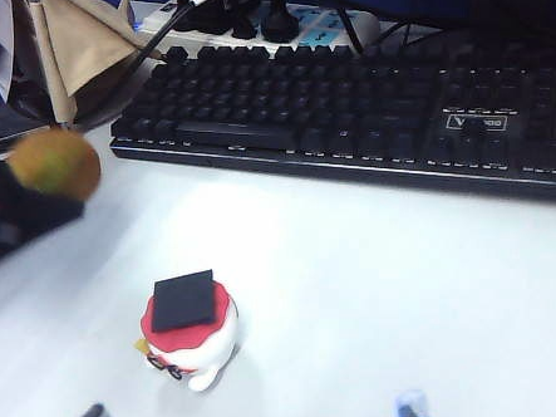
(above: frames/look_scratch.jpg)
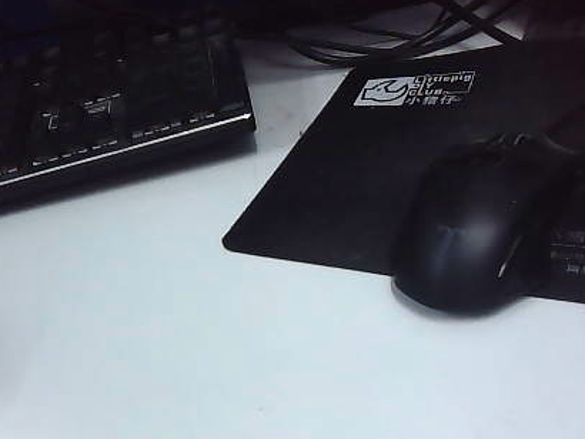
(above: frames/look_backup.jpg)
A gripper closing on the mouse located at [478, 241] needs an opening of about 0.061 m.
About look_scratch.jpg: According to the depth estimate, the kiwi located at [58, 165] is 0.356 m from the camera.
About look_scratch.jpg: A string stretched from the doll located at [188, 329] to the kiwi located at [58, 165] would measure 0.134 m.
